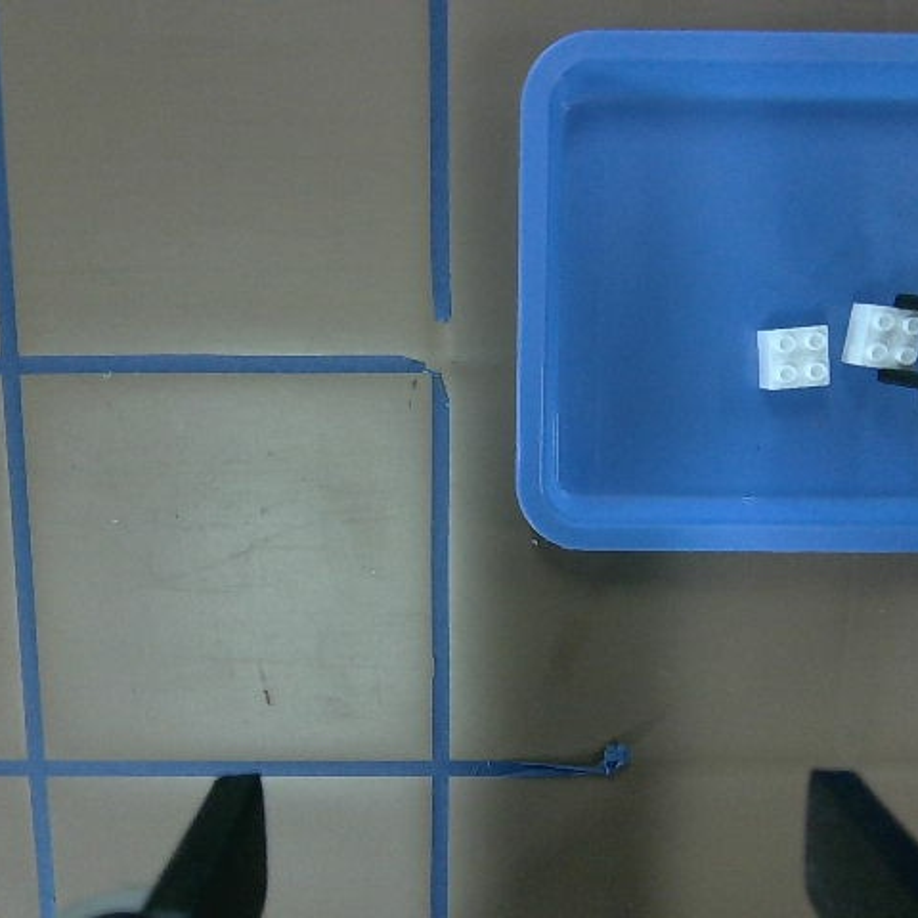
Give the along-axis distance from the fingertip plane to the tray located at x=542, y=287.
About 31.1 centimeters.

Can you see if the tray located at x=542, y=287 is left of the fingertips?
no

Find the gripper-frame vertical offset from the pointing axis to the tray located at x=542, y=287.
Up 11.6 centimeters.

